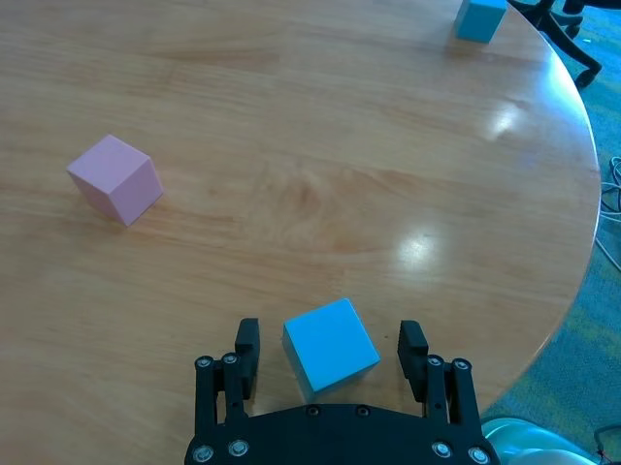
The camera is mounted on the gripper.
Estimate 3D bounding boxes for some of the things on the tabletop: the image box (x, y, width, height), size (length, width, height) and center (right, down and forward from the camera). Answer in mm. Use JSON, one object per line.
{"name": "pink cube", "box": [67, 135, 96, 91], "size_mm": [32, 32, 31], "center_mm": [-104, -25, 205]}

